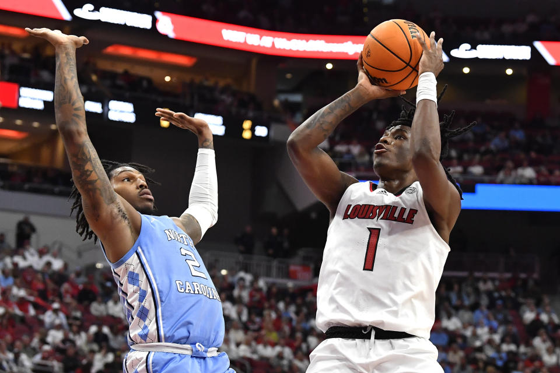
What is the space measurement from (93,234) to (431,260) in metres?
2.28

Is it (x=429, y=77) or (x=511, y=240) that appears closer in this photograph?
(x=429, y=77)

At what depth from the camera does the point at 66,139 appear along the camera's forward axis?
12.3ft

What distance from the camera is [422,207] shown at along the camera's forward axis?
3.92m

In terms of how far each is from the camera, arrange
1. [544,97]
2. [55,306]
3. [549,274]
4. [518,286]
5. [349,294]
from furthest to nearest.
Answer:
[544,97]
[549,274]
[518,286]
[55,306]
[349,294]

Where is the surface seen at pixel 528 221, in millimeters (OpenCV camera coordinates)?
(8263, 1153, 24797)

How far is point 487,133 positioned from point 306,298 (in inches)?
369

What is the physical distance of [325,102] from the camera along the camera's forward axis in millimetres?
26703

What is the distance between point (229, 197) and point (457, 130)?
2312 centimetres

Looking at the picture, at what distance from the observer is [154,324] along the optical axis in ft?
12.8

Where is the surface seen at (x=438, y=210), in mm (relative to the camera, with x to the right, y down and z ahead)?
(817, 125, 3852)

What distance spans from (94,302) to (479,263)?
10615 millimetres

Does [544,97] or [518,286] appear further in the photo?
[544,97]

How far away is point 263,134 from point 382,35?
20416 millimetres

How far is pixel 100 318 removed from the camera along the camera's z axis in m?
15.0

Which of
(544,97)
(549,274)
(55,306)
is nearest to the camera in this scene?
(55,306)

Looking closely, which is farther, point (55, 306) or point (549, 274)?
point (549, 274)

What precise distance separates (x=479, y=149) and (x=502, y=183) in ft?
6.45

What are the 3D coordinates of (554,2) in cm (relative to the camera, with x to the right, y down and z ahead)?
(1043, -699, 2838)

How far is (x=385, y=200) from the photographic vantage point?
404cm

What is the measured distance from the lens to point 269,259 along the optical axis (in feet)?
69.2

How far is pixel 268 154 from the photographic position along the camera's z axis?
26828mm

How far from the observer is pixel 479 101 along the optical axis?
1145 inches
